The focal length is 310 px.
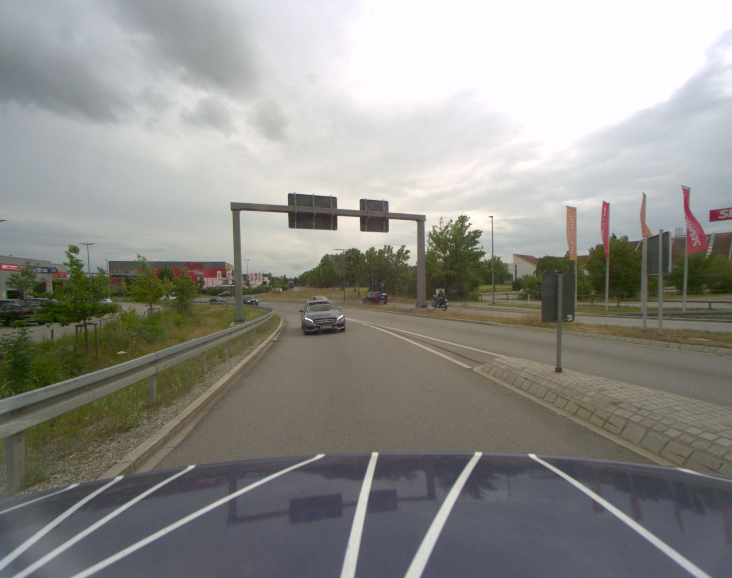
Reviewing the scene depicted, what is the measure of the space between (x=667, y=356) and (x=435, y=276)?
29274mm

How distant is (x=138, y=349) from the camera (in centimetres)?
1916

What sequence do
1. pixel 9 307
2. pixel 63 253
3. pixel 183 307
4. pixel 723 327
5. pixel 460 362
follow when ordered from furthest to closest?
pixel 183 307 → pixel 9 307 → pixel 63 253 → pixel 723 327 → pixel 460 362

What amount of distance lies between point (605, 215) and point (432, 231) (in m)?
19.0

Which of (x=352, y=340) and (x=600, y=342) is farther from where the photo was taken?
(x=352, y=340)

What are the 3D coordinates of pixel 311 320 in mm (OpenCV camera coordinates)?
(-2205, 1316, 12632)

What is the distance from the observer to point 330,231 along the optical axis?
19310 millimetres

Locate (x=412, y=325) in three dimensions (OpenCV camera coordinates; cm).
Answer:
(235, 181, 1498)

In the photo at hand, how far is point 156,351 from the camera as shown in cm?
2088

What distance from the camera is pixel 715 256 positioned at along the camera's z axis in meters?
48.3

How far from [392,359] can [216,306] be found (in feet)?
164

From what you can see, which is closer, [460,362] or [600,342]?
[460,362]

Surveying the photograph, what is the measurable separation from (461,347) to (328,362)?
3920 millimetres

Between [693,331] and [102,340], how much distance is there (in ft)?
92.4

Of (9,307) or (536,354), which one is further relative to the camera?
(9,307)

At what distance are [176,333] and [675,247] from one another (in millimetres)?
31052

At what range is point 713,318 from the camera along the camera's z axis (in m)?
12.2

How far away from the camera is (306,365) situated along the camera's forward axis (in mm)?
7615

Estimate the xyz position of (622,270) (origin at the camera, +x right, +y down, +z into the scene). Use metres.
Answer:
(34.48, -2.42, 39.89)

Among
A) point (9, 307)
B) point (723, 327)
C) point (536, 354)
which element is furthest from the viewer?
point (9, 307)

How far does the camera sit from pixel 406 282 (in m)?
49.0

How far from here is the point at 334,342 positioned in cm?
1126

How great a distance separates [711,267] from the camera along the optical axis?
46500 millimetres
